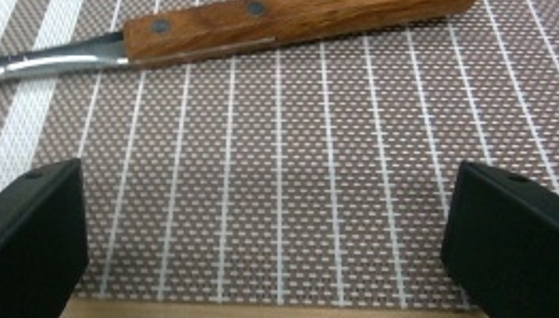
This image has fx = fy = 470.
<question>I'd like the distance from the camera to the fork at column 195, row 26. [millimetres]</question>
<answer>about 124 mm</answer>
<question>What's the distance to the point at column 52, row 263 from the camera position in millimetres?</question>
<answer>about 72 mm</answer>
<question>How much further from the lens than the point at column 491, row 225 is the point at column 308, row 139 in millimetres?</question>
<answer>about 38 mm</answer>
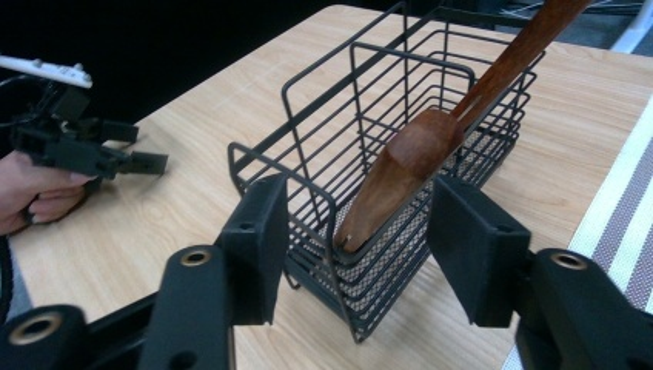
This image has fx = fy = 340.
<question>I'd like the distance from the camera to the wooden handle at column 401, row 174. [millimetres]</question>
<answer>about 65 mm</answer>
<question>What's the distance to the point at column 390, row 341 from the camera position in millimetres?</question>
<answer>about 222 mm</answer>
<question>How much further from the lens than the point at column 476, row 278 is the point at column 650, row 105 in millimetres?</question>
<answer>about 243 mm</answer>
